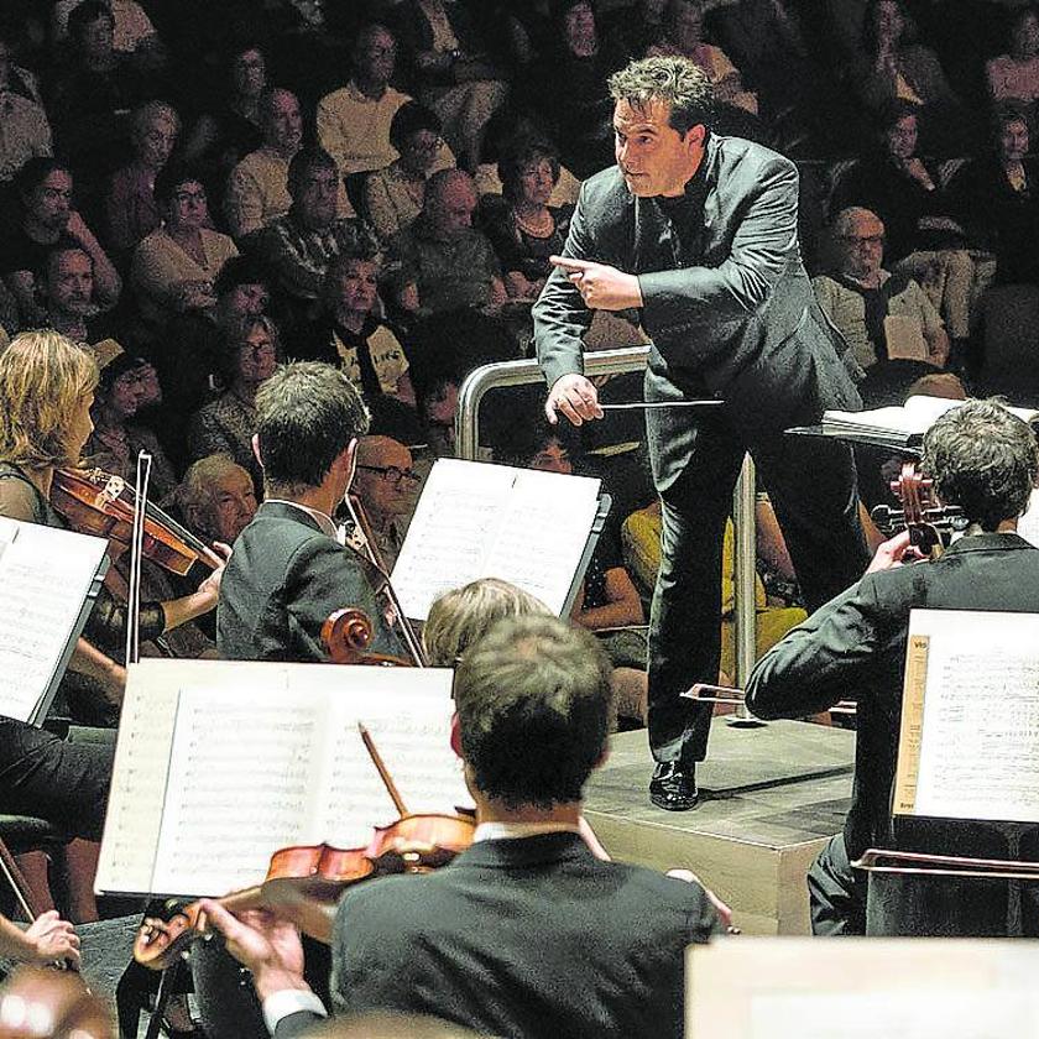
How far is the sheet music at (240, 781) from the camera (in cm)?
610.9
